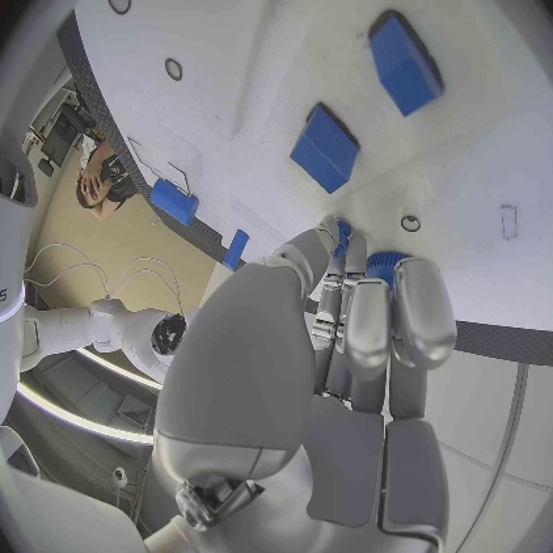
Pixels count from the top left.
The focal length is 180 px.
- Check whether the distance from the camera to the point at column 370, row 157 is below 10 centimetres. True or false?
- True.
- What is the true 3D distance from the point at column 216, row 104 to the point at column 408, row 130? Roughly is fine. Say it as you would aloud.
- Nine centimetres.
- Now determine: the point at column 159, row 226 or the point at column 285, row 207, which is farther from the camera?
- The point at column 159, row 226.
- Along the viewing direction, how far away is the point at column 416, row 206? Roughly is fine. Say it as you would aloud.
- Seven centimetres.
- Give the depth of the point at column 216, row 104 relative to the camera. Roughly is fine. Say it as you would aloud.
- Eight centimetres.
- Checking: how far is the point at column 387, row 199 from my camera right now? Roughly is fine. Say it as you would aloud.
- Eight centimetres.
